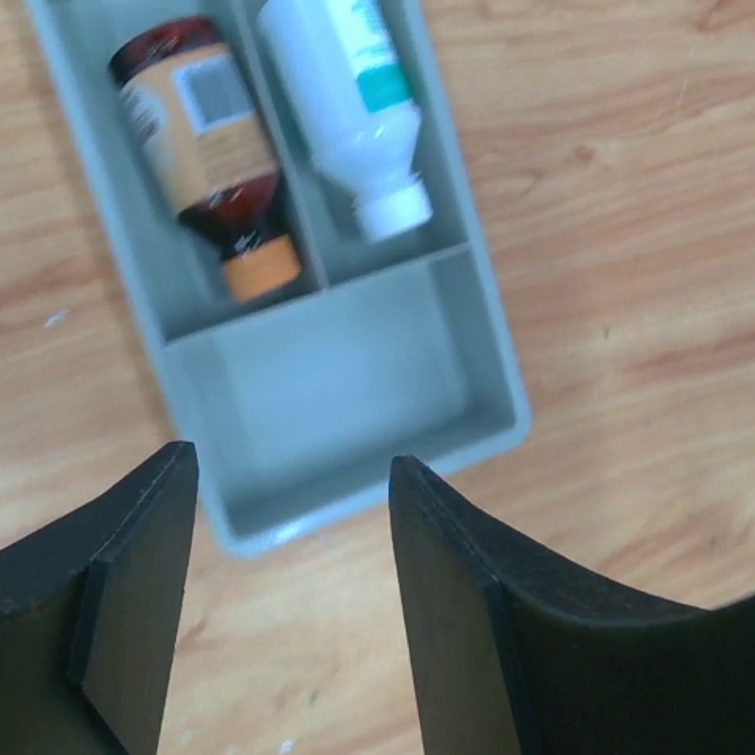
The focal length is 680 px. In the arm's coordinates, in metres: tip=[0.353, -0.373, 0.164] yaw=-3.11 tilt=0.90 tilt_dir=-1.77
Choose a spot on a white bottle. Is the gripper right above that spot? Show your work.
White bottle: at (357, 114)
Where the gripper would land: (203, 424)
Gap right in the image ~ 0.050 m
Gap up in the image ~ 0.119 m
Image right, in the arm's axes = (cos(yaw), sin(yaw)) = (cos(-3.11), sin(-3.11)) = (-1.000, -0.032)
Image up, in the arm's axes = (-sin(yaw), cos(yaw)) = (0.032, -1.000)
Move = gap right * image right + gap up * image up = 0.050 * (-1.000, -0.032) + 0.119 * (0.032, -1.000) = (-0.046, -0.121) m
New position = tip + move = (0.353, -0.373) + (-0.046, -0.121) = (0.307, -0.494) m
Length of the move = sqrt((-0.046)**2 + (-0.121)**2) = 0.129 m
Lined up (within 0.02 m)? 0.129 >= 0.02, so no
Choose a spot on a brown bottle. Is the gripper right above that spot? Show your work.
Brown bottle: at (172, 69)
Where the gripper would land: (203, 424)
Gap right in the image ~ -0.019 m
Gap up in the image ~ 0.127 m
Image right, in the arm's axes = (cos(yaw), sin(yaw)) = (cos(-3.11), sin(-3.11)) = (-1.000, -0.032)
Image up, in the arm's axes = (-sin(yaw), cos(yaw)) = (0.032, -1.000)
Move = gap right * image right + gap up * image up = -0.019 * (-1.000, -0.032) + 0.127 * (0.032, -1.000) = (0.023, -0.126) m
New position = tip + move = (0.353, -0.373) + (0.023, -0.126) = (0.376, -0.499) m
Length of the move = sqrt(0.023**2 + (-0.126)**2) = 0.128 m
Lined up (within 0.02 m)? 0.128 >= 0.02, so no
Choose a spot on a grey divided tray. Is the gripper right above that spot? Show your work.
Grey divided tray: at (343, 373)
Where the gripper would land: (203, 424)
Gap right in the image ~ 0.063 m
Gap up in the image ~ 0.023 m
Image right, in the arm's axes = (cos(yaw), sin(yaw)) = (cos(-3.11), sin(-3.11)) = (-1.000, -0.032)
Image up, in the arm's axes = (-sin(yaw), cos(yaw)) = (0.032, -1.000)
Move = gap right * image right + gap up * image up = 0.063 * (-1.000, -0.032) + 0.023 * (0.032, -1.000) = (-0.062, -0.025) m
New position = tip + move = (0.353, -0.373) + (-0.062, -0.025) = (0.291, -0.398) m
Length of the move = sqrt((-0.062)**2 + (-0.025)**2) = 0.067 m
Lined up (within 0.02 m)? 0.067 >= 0.02, so no
